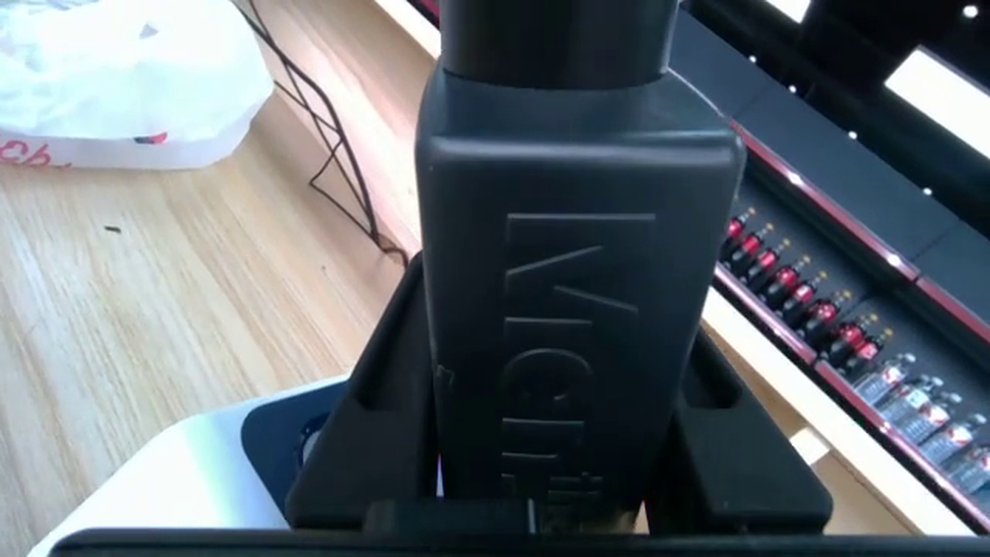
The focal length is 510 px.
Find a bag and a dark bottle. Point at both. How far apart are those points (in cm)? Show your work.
Bag: at (135, 79), depth ≈ 21.6 cm
Dark bottle: at (582, 157), depth ≈ 5.4 cm
Offset in the image plane ≈ 17.7 cm
Depth offset = 21.6 - 5.4 = 16.2 cm
Straight-line distance = √(offset in the image plane² + depth offset²) = √(17.7² + 16.2²) = 24.0 cm
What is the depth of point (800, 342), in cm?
165.6
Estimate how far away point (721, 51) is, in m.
2.124
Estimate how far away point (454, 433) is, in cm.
7.8
